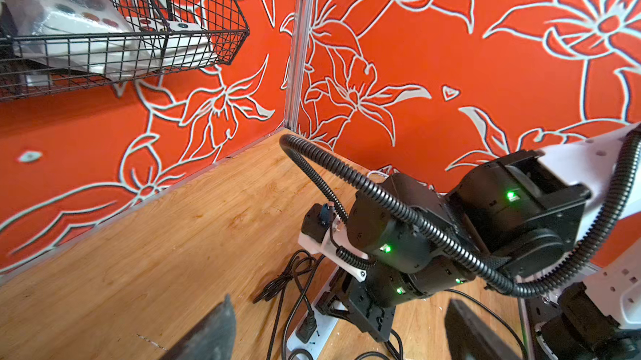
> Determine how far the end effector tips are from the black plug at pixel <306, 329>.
Approximately 29 centimeters.
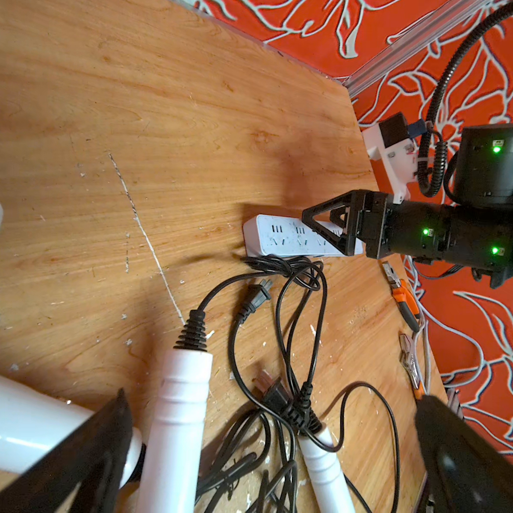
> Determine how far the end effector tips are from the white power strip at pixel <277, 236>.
Approximately 24 centimeters.
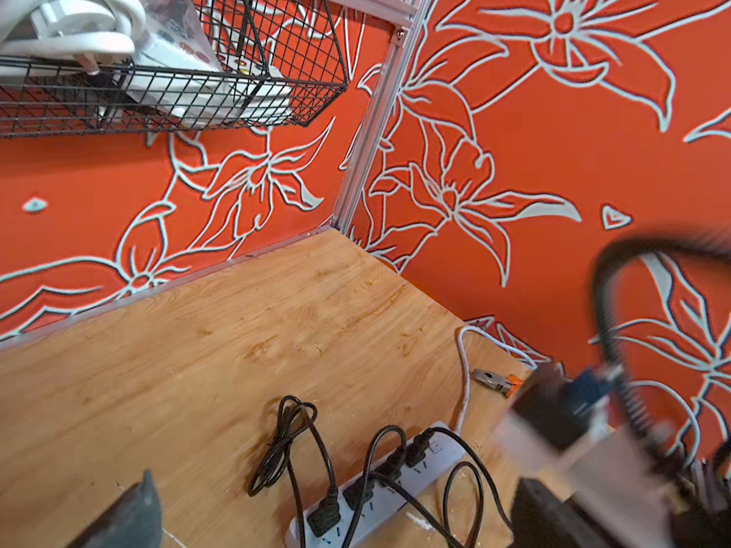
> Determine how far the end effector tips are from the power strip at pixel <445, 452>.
Approximately 45 centimeters.
